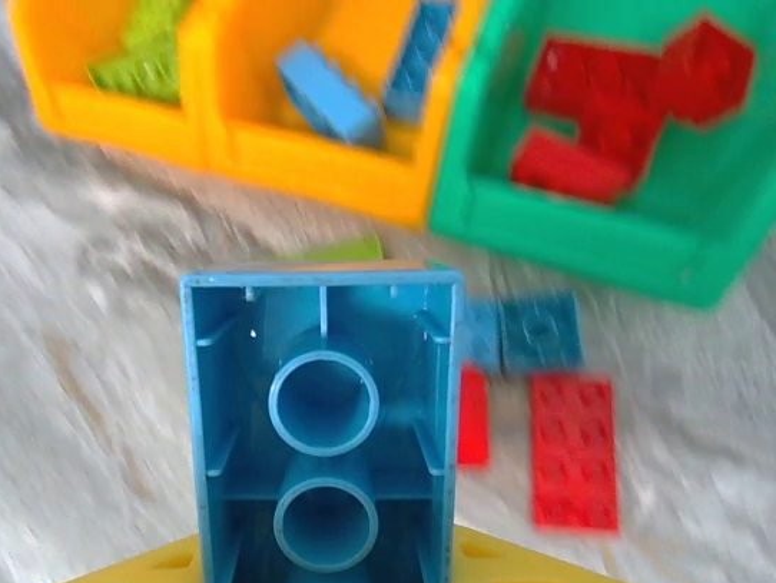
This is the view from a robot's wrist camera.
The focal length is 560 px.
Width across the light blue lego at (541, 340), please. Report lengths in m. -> Somewhere near 0.032 metres.
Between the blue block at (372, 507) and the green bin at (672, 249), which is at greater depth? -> The green bin is the more distant one.
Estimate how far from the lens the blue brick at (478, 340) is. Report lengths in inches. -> Estimated at 9.7 inches.
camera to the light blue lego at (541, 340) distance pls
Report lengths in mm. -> About 239 millimetres.
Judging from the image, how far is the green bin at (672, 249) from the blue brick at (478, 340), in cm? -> Roughly 8.1 centimetres in a straight line.
